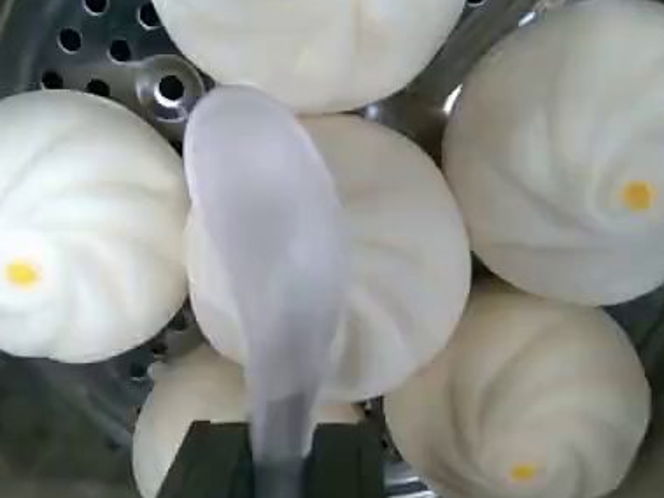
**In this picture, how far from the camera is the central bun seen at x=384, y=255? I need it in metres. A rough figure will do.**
In this image, the depth of the central bun seen at x=384, y=255 is roughly 0.16 metres.

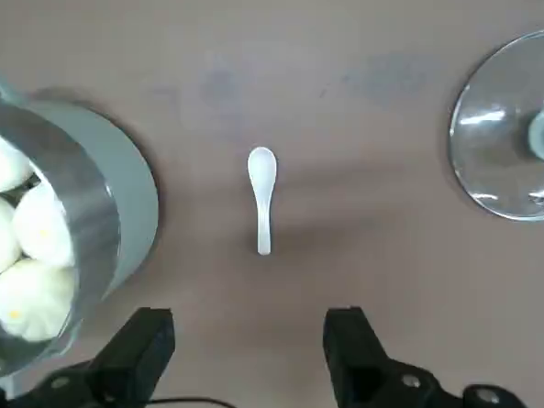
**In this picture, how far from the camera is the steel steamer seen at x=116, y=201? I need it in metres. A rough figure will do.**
In this image, the depth of the steel steamer seen at x=116, y=201 is roughly 0.34 metres.

